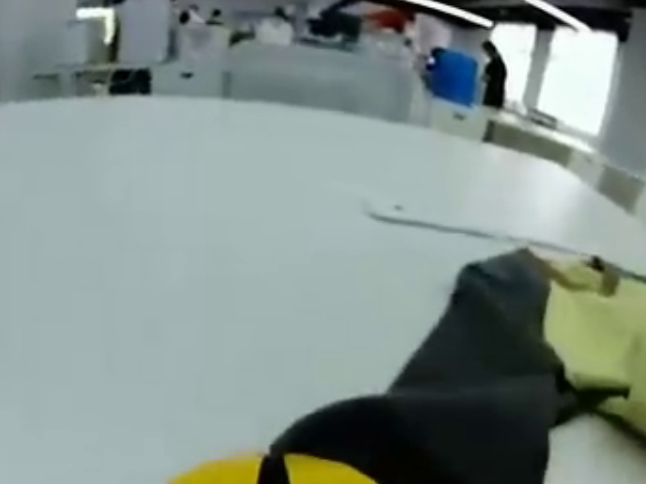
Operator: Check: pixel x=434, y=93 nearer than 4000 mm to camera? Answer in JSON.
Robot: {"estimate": true}
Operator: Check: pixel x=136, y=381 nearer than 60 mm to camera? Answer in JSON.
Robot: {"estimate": false}
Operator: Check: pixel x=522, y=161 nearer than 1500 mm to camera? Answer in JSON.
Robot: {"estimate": true}
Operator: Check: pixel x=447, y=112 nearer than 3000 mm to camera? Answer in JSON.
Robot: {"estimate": true}
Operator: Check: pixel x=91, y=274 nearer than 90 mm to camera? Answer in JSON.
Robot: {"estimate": false}
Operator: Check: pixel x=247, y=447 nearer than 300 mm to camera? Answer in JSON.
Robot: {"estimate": true}
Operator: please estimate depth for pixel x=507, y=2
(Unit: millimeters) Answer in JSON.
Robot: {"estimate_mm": 4800}
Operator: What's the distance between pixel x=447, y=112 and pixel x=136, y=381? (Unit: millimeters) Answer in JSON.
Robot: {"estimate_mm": 2372}
